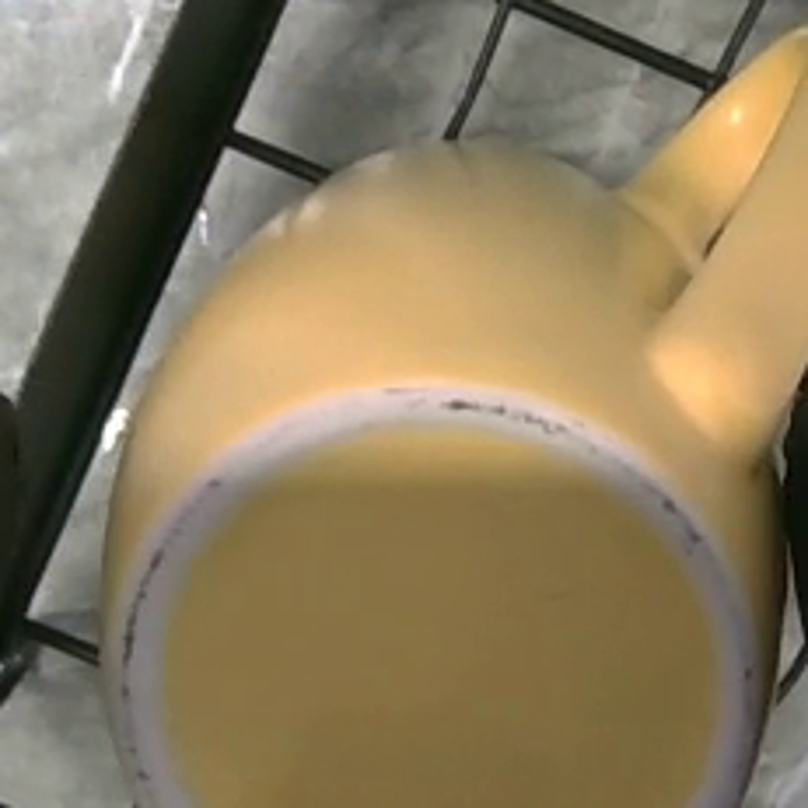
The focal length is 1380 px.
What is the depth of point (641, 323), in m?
0.130
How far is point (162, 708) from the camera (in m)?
0.118
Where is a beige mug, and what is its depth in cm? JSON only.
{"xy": [452, 582], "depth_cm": 11.5}
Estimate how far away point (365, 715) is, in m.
0.117
